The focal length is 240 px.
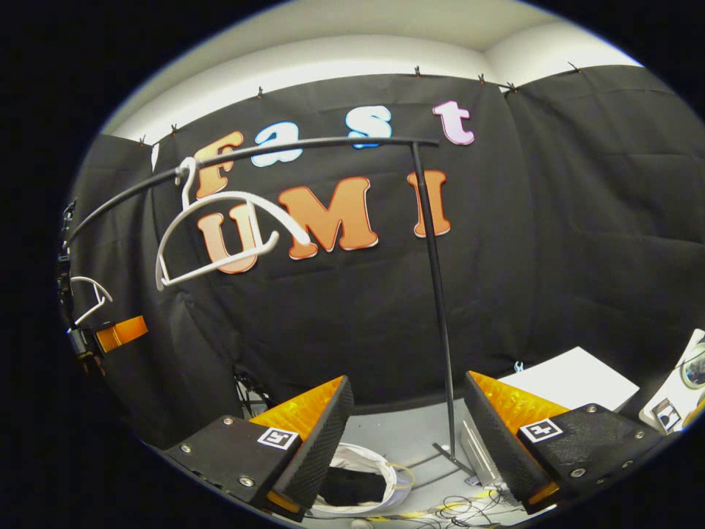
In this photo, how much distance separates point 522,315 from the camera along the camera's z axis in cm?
102.8

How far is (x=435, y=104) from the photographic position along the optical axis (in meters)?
0.880

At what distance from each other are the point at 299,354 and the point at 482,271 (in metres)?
1.046

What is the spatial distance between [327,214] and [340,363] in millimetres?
829

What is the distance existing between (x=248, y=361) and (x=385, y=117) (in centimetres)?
161.7

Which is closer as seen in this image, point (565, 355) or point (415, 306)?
point (565, 355)

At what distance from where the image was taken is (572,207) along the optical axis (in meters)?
0.731

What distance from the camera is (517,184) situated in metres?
0.930

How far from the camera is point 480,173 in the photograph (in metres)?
0.932

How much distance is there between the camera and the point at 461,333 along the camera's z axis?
1062mm

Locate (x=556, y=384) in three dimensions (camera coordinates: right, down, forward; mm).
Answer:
(654, 471, 453)

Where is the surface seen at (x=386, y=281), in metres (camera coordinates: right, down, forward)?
(0.149, 0.083, 1.018)

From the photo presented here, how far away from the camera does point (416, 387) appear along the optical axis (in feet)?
3.790

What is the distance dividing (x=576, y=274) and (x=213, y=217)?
182.1 centimetres

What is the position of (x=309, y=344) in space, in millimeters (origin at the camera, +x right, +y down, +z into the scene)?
(-231, 450, 1103)

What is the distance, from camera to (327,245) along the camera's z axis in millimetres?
978

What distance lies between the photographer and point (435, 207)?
0.956m

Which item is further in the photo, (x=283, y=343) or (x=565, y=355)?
(x=283, y=343)

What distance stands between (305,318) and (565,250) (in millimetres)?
1365

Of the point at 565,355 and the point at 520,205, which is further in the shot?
the point at 520,205

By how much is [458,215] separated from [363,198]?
0.441 metres
